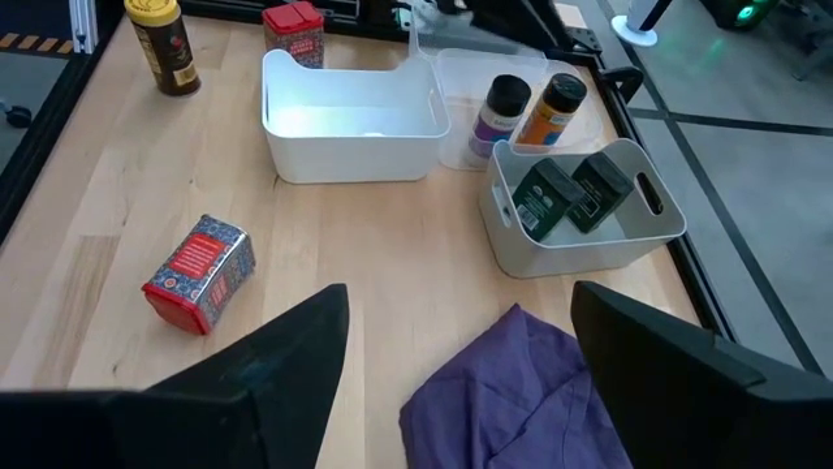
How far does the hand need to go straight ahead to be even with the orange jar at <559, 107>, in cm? The orange jar at <559, 107>: 41.3 cm.
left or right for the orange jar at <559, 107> Right, as far as I can tell.
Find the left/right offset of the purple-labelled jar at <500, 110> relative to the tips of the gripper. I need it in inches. Something like 3.3 in to the right.
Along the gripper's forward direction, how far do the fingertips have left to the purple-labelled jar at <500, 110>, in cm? 38.8 cm ahead.
